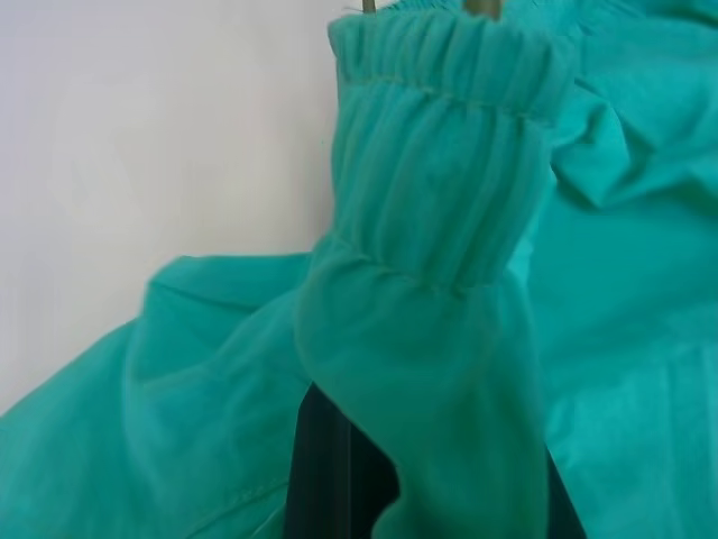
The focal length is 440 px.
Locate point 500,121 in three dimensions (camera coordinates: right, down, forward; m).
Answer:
(0.020, -0.022, 0.064)

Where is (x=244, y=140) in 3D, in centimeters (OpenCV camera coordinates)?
(-5.5, -6.3, 21.2)

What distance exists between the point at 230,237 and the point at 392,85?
0.439 feet

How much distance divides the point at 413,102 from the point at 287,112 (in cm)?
16.3

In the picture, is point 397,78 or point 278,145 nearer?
point 397,78

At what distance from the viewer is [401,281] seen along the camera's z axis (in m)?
0.066

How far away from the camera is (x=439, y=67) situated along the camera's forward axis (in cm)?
6.5

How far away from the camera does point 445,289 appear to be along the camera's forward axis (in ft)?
0.213

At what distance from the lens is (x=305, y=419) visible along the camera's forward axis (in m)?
0.066

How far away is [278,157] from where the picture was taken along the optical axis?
0.206 metres

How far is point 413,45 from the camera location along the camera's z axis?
0.215ft

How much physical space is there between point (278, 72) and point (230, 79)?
2.7 centimetres

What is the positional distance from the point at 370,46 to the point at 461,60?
1.6 centimetres

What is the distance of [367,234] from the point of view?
0.068 meters

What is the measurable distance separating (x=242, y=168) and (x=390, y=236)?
15.7 centimetres

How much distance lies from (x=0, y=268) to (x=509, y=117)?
235mm

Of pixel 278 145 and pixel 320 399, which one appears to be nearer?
pixel 320 399

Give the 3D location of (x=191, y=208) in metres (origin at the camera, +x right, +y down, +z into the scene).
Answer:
(-0.075, -0.028, 0.199)

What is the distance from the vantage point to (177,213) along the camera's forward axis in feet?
0.651

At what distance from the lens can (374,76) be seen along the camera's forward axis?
71 mm
